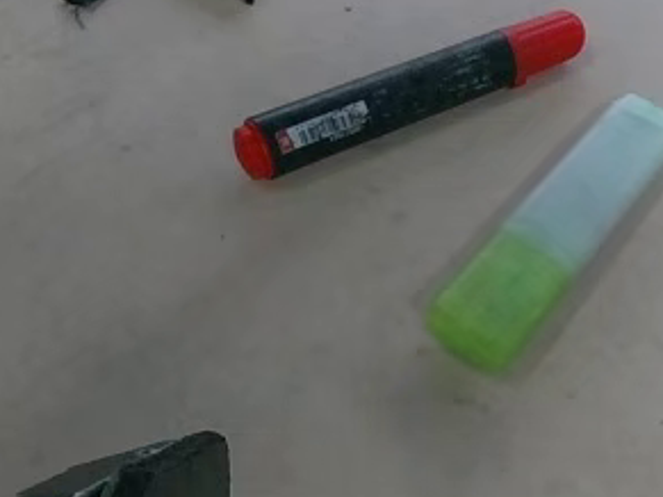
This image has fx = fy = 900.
What's the distance from my viewpoint to the marker at [408, 90]?
=> Approx. 26 cm
Can you tell how far the spot at [69, 160] is from the camera?
=> Approx. 26 cm
whether the spot at [536, 39] is farther from the viewer than the spot at [290, 331]
True or false?
=> True
Which one is less deep in the scene, the spot at [470, 17] or the spot at [600, 338]?
=> The spot at [600, 338]
Distance of the spot at [586, 167] from the lens?
=> Approx. 24 cm
Is the camera more than 11 cm away from the spot at [336, 124]? True or false?
=> True
Length of the straight line joining the marker at [408, 90] and the spot at [536, 39]?
=> Approx. 4 cm
